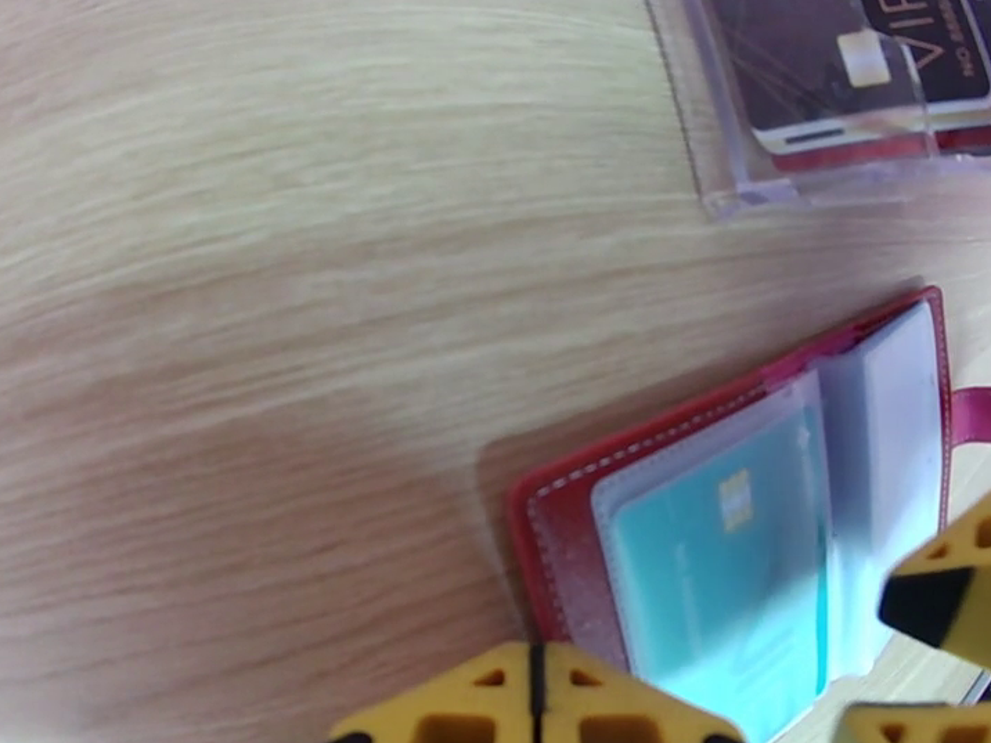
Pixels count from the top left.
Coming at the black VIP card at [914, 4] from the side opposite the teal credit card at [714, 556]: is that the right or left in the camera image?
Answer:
right
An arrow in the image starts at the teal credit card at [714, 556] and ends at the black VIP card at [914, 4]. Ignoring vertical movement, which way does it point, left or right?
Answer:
right
